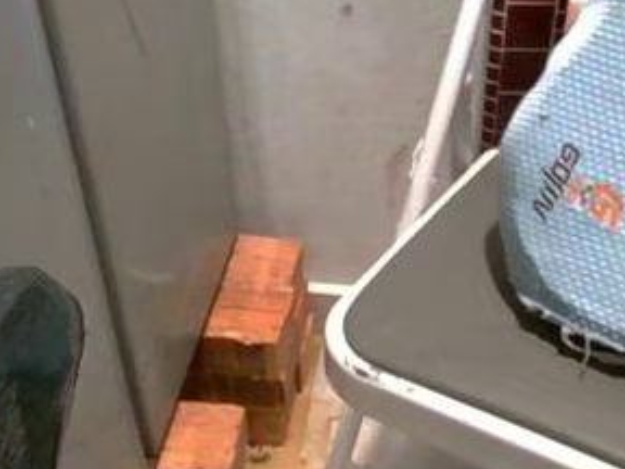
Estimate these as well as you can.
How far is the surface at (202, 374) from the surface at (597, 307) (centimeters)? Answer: The direct distance between the surface at (202, 374) and the surface at (597, 307) works out to 53.6 cm.
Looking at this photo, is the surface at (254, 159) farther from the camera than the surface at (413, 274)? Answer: yes
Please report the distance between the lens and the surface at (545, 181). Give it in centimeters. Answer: The z-distance from the camera to the surface at (545, 181) is 63.2 cm.
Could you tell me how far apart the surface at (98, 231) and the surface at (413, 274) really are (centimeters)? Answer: The actual distance between the surface at (98, 231) and the surface at (413, 274) is close to 24.8 cm.
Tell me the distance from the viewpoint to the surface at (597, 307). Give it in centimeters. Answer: The surface at (597, 307) is at a depth of 60.0 cm.
